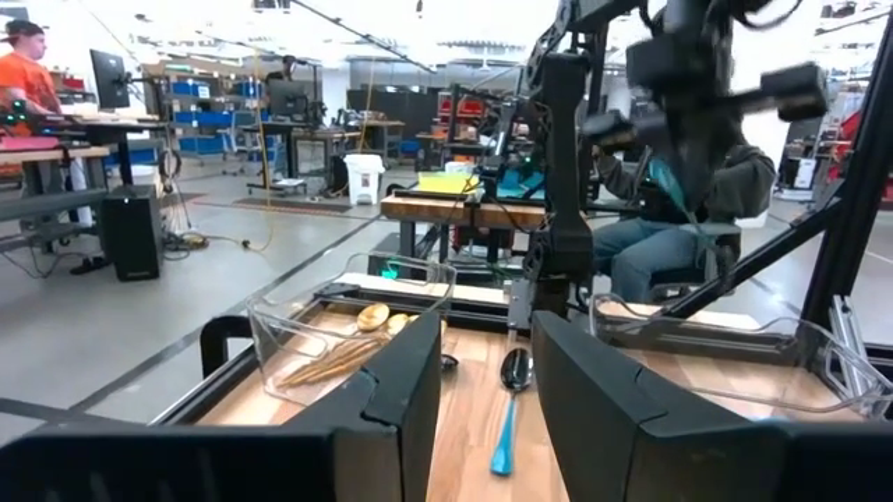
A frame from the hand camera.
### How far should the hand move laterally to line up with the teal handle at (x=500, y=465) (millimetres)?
Right by 37 millimetres

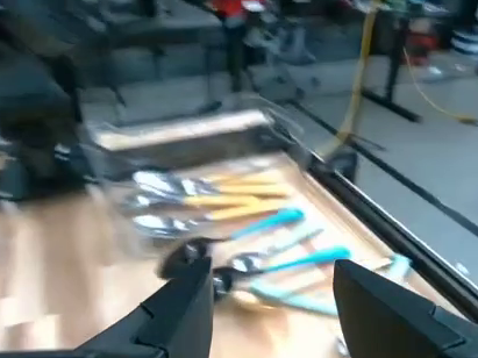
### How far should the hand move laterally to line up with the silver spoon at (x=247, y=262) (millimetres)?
Left by 12 millimetres

